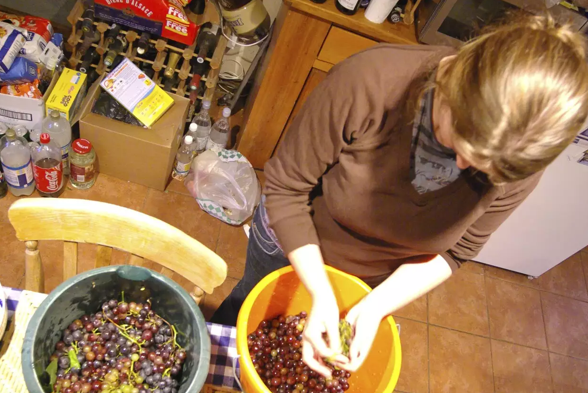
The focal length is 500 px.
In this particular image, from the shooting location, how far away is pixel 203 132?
234 centimetres

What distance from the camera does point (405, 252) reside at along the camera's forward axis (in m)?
1.04

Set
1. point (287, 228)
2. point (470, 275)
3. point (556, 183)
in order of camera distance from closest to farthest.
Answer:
point (287, 228), point (556, 183), point (470, 275)

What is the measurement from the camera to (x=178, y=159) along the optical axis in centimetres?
228

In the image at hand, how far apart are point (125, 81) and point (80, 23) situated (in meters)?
0.32

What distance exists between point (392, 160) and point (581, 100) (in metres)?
0.31

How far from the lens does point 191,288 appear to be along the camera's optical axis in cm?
205

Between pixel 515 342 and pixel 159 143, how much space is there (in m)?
1.83

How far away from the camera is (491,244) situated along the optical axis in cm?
229

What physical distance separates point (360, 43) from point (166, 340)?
1411 millimetres

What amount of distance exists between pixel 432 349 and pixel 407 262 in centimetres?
124

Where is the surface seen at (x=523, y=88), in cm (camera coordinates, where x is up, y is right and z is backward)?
(13, 29, -62)

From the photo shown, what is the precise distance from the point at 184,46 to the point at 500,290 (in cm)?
188

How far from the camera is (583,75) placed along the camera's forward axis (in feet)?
2.11

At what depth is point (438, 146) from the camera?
2.66 feet

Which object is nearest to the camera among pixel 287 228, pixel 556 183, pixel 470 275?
pixel 287 228

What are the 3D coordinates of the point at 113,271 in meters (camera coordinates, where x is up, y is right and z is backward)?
(-0.12, -0.29, -0.80)

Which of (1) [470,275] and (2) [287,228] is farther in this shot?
(1) [470,275]

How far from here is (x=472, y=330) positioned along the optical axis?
7.43 feet

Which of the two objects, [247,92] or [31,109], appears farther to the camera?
[247,92]

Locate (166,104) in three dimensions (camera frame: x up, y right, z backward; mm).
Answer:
(384, -532, -2146)

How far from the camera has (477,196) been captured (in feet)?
2.92

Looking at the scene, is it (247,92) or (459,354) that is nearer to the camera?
(459,354)
